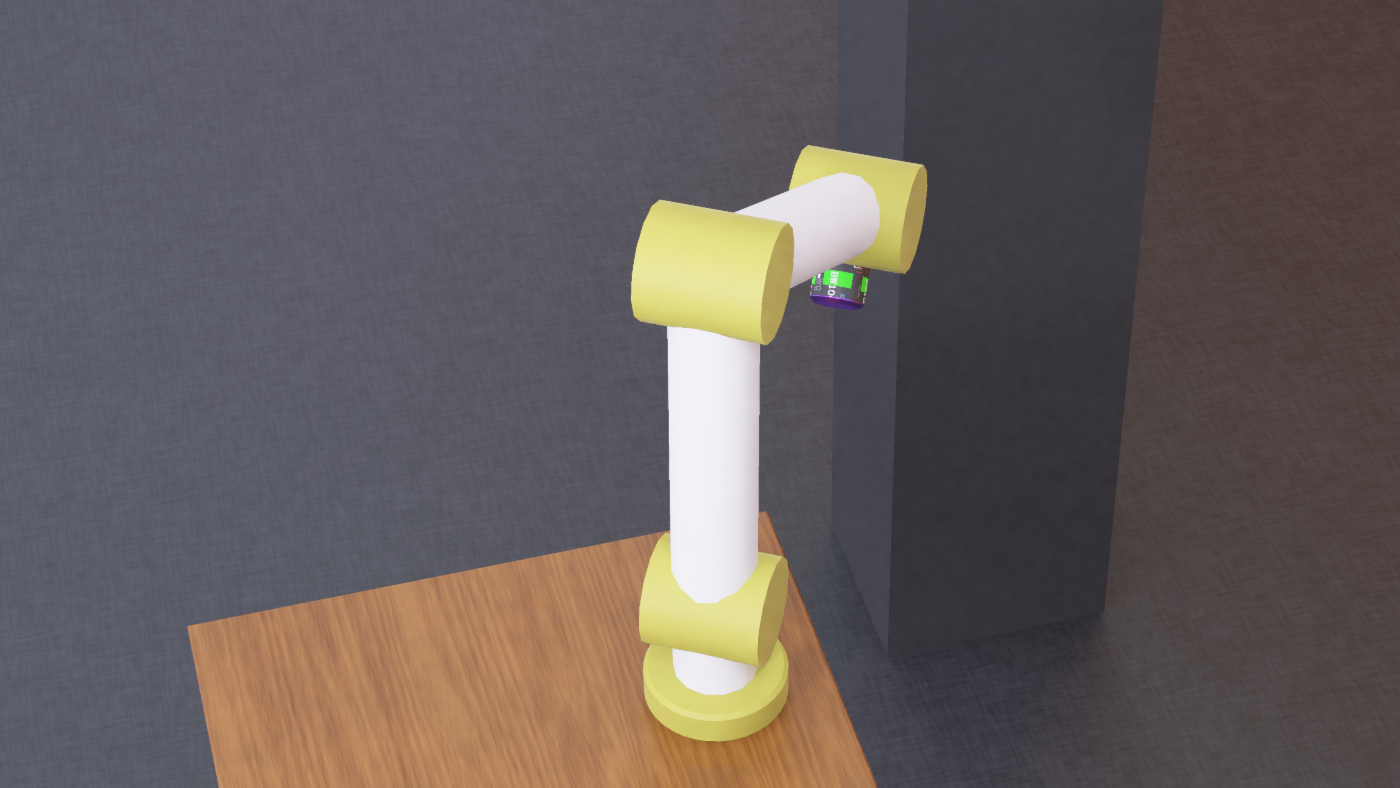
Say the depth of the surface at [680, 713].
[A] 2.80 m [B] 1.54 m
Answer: [A]
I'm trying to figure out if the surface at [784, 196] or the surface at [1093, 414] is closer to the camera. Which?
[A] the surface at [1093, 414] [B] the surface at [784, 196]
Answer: [B]
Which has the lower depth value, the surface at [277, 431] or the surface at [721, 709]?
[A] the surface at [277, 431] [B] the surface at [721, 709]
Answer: [B]
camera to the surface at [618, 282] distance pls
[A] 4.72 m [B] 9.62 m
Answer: [A]
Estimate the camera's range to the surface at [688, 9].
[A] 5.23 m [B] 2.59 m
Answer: [A]
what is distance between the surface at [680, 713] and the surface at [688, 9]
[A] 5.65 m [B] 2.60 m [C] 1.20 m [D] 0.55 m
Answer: [B]
